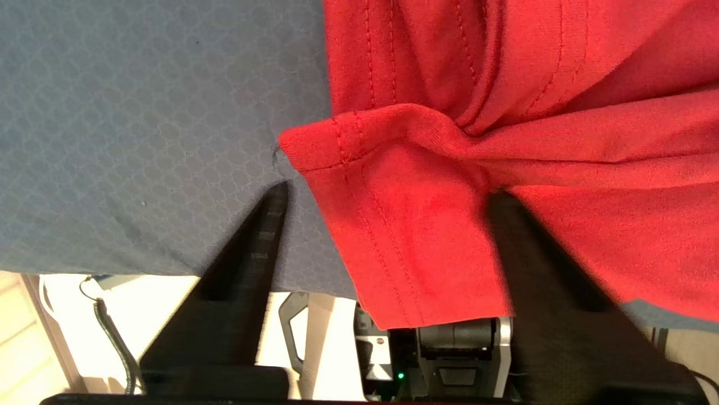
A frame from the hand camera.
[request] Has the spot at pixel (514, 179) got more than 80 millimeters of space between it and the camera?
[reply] Yes
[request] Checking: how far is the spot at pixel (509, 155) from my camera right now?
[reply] 108 millimeters from the camera.
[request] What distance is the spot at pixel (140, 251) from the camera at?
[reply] 186 millimeters, roughly.
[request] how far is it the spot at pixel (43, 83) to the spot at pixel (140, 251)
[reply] About 83 millimeters, straight-line.
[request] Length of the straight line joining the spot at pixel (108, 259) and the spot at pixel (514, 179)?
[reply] Estimated: 208 millimeters.
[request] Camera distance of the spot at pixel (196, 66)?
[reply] It's about 130 millimeters away.
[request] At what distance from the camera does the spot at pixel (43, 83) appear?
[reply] That's 143 millimeters.
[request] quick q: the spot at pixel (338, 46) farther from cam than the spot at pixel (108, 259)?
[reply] No
